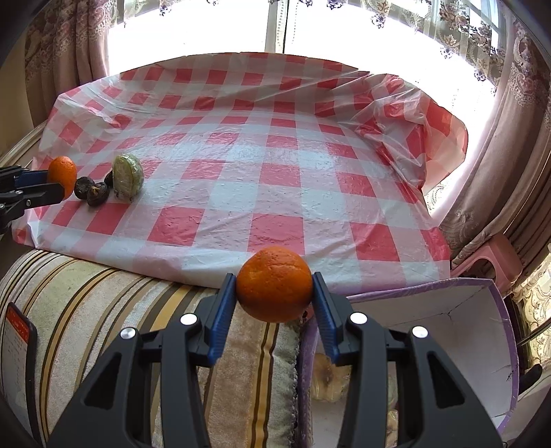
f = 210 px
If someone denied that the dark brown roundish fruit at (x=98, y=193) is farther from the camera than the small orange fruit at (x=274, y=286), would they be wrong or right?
wrong
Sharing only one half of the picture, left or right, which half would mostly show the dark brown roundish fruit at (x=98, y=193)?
left
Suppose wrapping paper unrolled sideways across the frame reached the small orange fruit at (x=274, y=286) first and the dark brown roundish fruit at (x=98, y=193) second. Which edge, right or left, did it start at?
right
